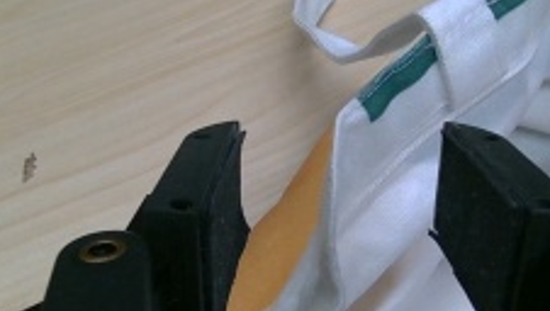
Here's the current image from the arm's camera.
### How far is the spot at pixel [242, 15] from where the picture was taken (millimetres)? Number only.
305

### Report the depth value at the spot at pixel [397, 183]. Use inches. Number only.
6.5

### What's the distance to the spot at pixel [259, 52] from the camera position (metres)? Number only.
0.289

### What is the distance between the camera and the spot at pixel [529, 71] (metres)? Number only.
0.185

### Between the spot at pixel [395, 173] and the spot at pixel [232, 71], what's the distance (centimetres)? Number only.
14.1

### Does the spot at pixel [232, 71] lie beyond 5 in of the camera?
Yes

